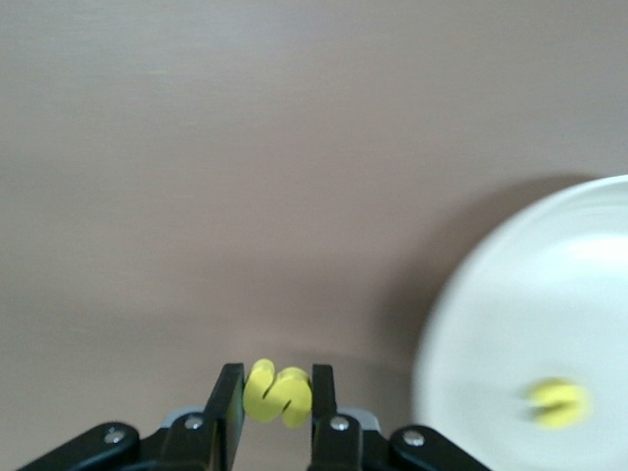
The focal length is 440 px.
Depth of the point near [610, 242] from the viewer? Use centimetres.
21.8
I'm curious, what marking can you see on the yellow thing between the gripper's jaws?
Dark curved lines or grooves
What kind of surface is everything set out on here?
It's a plain, smooth, greyish-beige surface with a soft sheen.
Work out how far the spot at pixel [248, 460] is from the camera's viewpoint. Use centimetres.
23.2
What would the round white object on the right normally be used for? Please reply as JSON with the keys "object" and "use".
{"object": "round white dish", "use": "holding or serving food"}
What's the 3D distance the spot at pixel [248, 460] to the point near [610, 242]? Use centimetres.
21.8
Camera distance of the spot at pixel [598, 280]? Use centimetres.
22.2
